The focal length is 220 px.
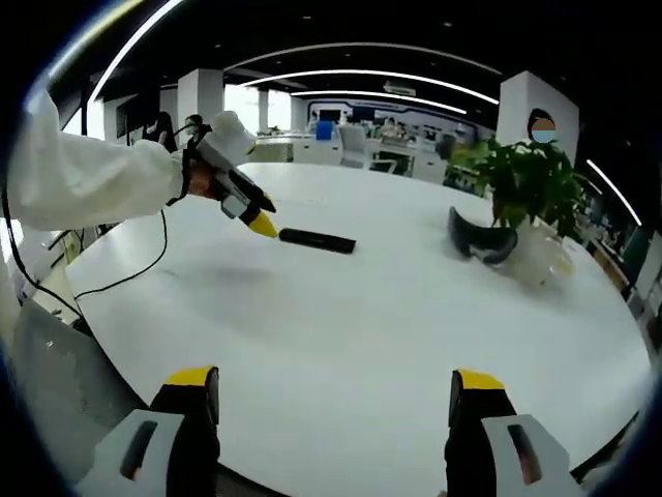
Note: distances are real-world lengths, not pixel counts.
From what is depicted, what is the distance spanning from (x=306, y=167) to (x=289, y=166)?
10.9 cm

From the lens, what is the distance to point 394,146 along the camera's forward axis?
243.8 cm

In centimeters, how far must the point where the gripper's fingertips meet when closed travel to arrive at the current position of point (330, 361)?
10.8

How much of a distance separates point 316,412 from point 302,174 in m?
0.920

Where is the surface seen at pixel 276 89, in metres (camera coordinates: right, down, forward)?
(-1.482, -4.648, 4.229)

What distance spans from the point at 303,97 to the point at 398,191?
608.6 cm

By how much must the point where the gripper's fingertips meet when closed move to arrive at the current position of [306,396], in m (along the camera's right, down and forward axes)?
(-0.037, 0.074, 0.061)

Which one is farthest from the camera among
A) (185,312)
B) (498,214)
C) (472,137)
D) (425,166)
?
(472,137)

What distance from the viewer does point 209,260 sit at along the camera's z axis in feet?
1.185

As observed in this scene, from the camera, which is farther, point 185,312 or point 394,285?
point 394,285

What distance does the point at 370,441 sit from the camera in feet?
0.492

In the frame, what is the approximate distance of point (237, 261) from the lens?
362 millimetres

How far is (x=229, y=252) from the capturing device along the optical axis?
0.385 m

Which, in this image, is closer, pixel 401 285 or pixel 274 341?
pixel 274 341

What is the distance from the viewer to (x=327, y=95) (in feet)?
15.255

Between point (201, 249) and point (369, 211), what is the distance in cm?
42.5

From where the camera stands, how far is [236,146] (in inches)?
9.11

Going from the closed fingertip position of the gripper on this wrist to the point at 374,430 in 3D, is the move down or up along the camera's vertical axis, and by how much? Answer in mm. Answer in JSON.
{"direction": "down", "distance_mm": 99}

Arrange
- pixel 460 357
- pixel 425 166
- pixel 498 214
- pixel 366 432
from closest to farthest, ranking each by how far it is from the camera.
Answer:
1. pixel 366 432
2. pixel 460 357
3. pixel 498 214
4. pixel 425 166

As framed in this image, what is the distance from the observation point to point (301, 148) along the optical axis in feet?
8.271

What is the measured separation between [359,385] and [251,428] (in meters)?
0.117

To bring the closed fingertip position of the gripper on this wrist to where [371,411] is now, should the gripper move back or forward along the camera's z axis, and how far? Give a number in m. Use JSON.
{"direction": "forward", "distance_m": 0.049}

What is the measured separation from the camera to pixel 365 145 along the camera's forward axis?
1.788 meters

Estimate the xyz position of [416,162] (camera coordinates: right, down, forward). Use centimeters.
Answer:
(98.0, -121.5, 222.2)

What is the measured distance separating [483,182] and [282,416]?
58.6cm

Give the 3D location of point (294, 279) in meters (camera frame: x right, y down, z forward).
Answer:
(-0.060, 0.021, 0.333)

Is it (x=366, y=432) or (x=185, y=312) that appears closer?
(x=366, y=432)
